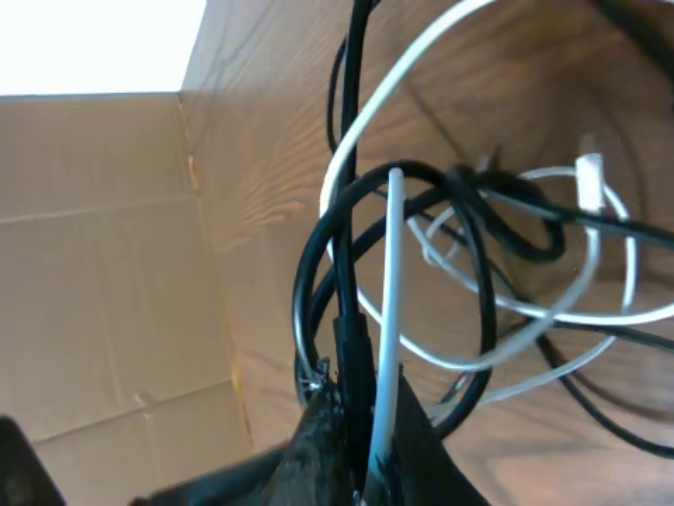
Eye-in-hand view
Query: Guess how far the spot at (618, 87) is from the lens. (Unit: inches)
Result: Roughly 7 in from the viewpoint.
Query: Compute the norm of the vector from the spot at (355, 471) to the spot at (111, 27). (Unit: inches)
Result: About 32 in.
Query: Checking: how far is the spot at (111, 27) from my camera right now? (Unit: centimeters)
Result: Roughly 70 cm.
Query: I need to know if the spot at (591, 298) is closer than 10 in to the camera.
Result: yes
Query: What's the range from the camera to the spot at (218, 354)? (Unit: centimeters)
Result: Depth: 93 cm.
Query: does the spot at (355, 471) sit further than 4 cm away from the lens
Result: yes
